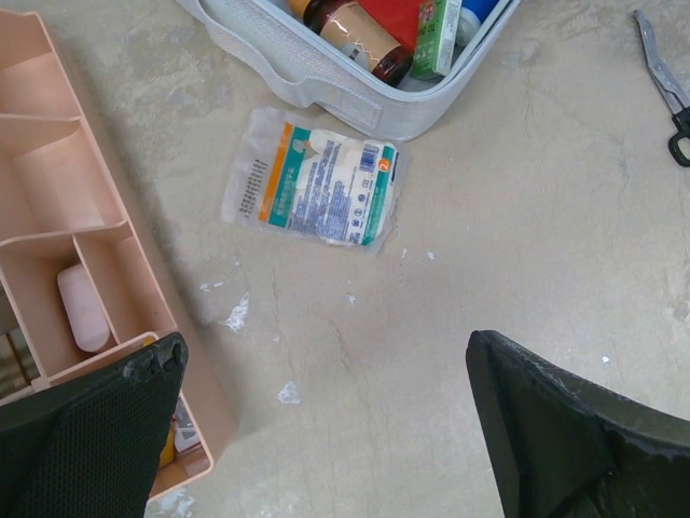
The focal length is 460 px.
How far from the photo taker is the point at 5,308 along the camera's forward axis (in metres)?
0.27

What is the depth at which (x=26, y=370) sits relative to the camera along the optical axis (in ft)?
1.08

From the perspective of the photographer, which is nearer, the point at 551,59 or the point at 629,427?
the point at 629,427

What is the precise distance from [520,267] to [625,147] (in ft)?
0.48

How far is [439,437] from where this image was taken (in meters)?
0.35

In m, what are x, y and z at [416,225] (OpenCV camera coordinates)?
(0.057, -0.027, 0.369)

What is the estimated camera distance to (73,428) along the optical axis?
0.293 feet

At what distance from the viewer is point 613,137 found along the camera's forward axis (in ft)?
1.28

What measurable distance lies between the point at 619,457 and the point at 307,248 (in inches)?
11.80

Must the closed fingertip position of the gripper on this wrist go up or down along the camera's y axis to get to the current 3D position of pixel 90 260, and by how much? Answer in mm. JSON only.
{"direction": "up", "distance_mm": 25}

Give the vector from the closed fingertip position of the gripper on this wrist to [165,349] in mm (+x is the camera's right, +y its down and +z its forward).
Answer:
(-47, -1, -17)

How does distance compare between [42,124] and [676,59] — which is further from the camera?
[676,59]

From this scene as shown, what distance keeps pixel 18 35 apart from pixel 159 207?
15.1 centimetres

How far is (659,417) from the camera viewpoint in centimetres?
8.3

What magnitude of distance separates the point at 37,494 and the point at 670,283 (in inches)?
17.43

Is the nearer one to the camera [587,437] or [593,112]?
[587,437]

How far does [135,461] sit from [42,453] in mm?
36

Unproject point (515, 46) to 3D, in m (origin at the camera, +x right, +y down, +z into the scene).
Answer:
(0.148, -0.183, 0.395)

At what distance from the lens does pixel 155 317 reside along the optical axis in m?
0.32

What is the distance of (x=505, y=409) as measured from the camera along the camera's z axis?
0.410 feet

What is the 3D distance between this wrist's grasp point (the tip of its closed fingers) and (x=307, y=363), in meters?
0.21

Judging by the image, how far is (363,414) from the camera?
0.35 m

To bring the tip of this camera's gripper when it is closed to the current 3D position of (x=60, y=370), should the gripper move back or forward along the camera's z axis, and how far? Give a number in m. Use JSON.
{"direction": "forward", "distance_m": 0.118}

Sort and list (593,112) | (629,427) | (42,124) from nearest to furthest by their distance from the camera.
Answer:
1. (629,427)
2. (42,124)
3. (593,112)

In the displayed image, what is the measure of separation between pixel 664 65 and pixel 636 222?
147 millimetres

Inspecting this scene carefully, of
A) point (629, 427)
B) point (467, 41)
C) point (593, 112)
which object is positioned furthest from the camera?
point (593, 112)

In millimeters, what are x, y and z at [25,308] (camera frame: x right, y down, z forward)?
(-179, 28, 263)
